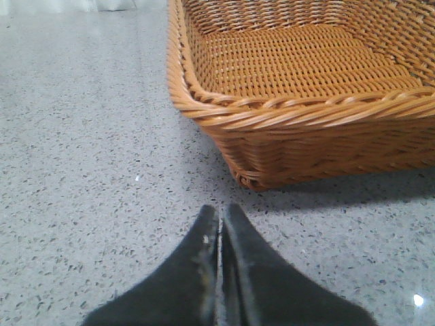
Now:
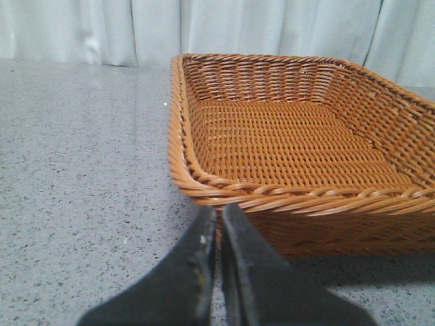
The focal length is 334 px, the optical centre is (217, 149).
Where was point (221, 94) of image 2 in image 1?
[226, 26]
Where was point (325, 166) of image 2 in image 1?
[343, 87]
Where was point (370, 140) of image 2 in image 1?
[392, 56]
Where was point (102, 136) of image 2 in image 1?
[105, 81]
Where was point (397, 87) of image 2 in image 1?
out of view
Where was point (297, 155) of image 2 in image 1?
[312, 79]
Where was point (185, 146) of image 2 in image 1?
[185, 70]
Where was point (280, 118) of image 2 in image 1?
[292, 44]
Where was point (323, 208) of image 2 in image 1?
[342, 115]
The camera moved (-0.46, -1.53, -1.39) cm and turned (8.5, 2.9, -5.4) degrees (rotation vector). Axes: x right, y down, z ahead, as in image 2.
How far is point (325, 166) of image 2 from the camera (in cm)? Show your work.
Same point in image 1: (343, 87)
Lens distortion: small
With the camera's turn undone = (343, 87) rotated by (-8.5, -2.9, 5.4) degrees = (325, 149)
Parallax in y = 149 - 166 = -17 px
Pixels from centre = 149 - 149 = 0 px
Depth = (focal length * move down - pixels from centre * move ahead) / parallax = (334 * (-1.53) - 0 * (-1.39)) / (-17) = (-511.02 - 0) / (-17) = -511.02 / (-17) = 30.1 cm
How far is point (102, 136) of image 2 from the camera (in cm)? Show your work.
Same point in image 1: (105, 81)
Lens distortion: small
With the camera's turn undone = (105, 81) rotated by (-8.5, -2.9, 5.4) degrees = (93, 120)
Parallax in y = 120 - 136 = -16 px
Pixels from centre = 120 - 149 = -29 px
Depth = (focal length * move down - pixels from centre * move ahead) / parallax = (334 * (-1.53) - (-29) * (-1.39)) / (-16) = (-511.02 - 40.31) / (-16) = -551.33 / (-16) = 34.5 cm
